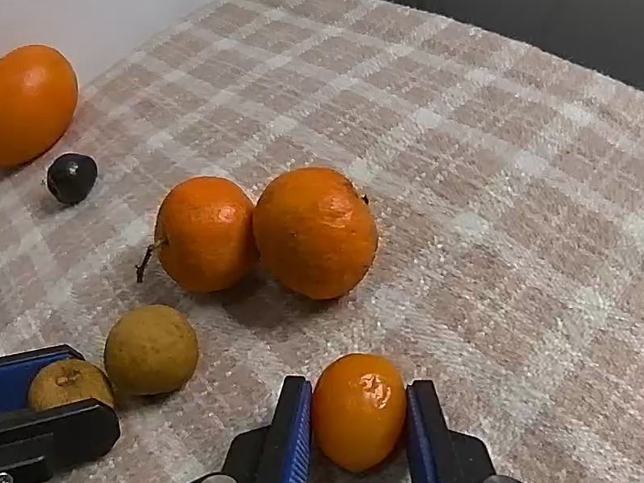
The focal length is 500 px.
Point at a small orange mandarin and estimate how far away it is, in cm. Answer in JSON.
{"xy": [358, 411], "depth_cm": 11.0}
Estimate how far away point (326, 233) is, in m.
0.133
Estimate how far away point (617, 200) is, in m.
0.157
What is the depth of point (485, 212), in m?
0.162
